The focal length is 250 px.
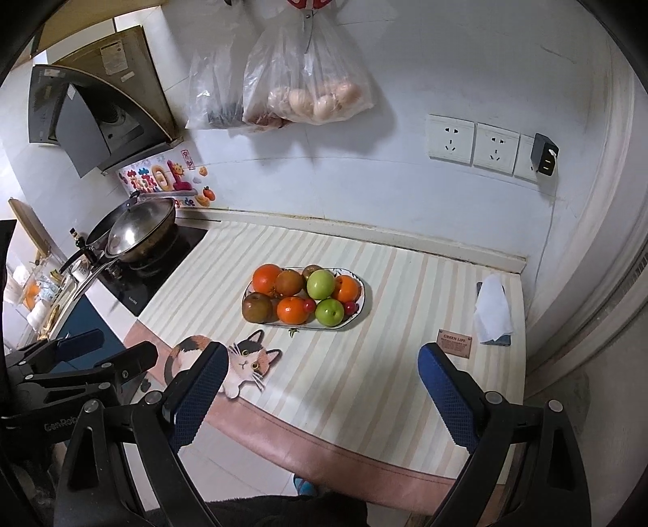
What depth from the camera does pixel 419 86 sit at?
1.040ft

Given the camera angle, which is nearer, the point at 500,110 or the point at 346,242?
the point at 500,110

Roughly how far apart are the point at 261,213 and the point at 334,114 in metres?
0.455

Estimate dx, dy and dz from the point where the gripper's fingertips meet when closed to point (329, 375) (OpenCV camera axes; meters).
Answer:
(0.011, 0.147, 0.307)

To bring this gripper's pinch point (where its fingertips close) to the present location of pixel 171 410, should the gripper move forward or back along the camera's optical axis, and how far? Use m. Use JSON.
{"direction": "back", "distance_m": 0.063}

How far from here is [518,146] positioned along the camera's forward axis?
0.302m

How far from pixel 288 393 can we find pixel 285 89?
1.774ft

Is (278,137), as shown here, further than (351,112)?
Yes

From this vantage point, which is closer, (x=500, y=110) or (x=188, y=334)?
(x=500, y=110)

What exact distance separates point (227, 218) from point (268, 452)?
74.3 cm

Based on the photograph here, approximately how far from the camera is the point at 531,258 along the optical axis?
1.480 ft

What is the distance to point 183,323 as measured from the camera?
570 mm

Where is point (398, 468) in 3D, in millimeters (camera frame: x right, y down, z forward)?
(121, 309, 299)

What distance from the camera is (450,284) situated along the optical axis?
0.516 metres

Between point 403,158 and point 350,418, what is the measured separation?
49.7 centimetres

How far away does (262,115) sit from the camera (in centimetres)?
38.3

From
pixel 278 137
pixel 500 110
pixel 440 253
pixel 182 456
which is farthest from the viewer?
pixel 182 456

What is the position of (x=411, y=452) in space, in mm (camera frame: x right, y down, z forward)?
(144, 287, 314)

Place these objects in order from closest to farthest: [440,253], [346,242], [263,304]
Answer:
[263,304] < [440,253] < [346,242]

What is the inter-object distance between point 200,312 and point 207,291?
0.069 m

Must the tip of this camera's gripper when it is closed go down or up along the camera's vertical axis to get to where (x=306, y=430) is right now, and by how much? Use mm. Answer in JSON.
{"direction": "down", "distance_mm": 229}

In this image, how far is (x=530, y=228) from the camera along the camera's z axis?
404 mm

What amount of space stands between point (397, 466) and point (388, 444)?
0.044 m

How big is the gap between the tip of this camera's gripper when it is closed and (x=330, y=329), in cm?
35.0

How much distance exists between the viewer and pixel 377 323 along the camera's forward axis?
1.607ft

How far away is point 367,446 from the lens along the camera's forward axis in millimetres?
335

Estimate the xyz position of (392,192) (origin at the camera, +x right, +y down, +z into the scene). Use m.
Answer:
(0.155, -0.184, 0.523)
